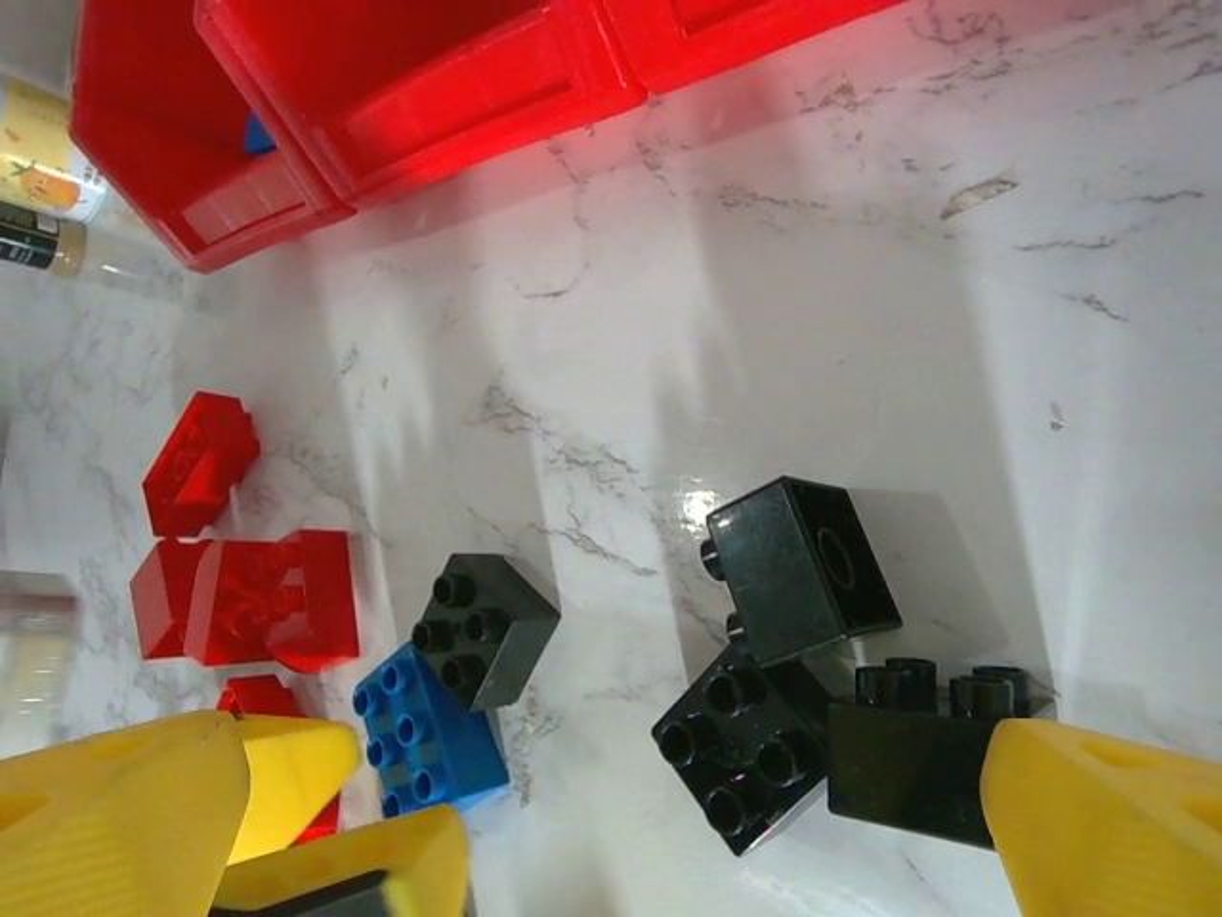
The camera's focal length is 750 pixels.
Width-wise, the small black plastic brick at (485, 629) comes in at 36 millimetres.
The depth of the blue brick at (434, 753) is 210 millimetres.
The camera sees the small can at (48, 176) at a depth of 471 millimetres.
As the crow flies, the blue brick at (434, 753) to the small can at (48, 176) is 481 millimetres.
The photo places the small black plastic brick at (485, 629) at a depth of 197 millimetres.
